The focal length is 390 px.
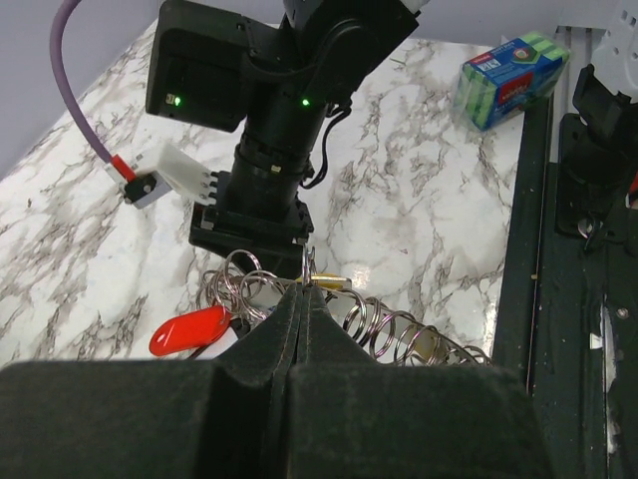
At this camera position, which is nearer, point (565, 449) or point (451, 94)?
point (565, 449)

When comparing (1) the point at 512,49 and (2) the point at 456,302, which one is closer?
(2) the point at 456,302

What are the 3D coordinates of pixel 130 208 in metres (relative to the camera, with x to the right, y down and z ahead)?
(-0.258, -0.049, 0.523)

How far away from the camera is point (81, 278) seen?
1.544ft

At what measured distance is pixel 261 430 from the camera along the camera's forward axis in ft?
0.178

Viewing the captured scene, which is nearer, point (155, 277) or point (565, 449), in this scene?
point (565, 449)

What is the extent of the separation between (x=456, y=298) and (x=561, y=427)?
0.144 meters

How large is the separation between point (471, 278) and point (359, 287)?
121 millimetres

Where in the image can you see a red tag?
(190, 330)

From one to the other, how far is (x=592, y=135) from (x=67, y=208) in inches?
25.98

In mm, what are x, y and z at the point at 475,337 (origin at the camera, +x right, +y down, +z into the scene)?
(154, 94, 390)

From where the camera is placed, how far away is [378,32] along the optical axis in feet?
0.754

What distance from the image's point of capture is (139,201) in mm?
304

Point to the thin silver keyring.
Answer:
(304, 272)

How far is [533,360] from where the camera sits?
1.231 ft

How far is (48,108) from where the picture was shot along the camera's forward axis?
2.055 ft

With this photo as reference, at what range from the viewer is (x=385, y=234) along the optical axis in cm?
46.3

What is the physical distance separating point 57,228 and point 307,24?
0.467m

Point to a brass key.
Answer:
(329, 282)

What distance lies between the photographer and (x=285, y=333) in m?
0.095
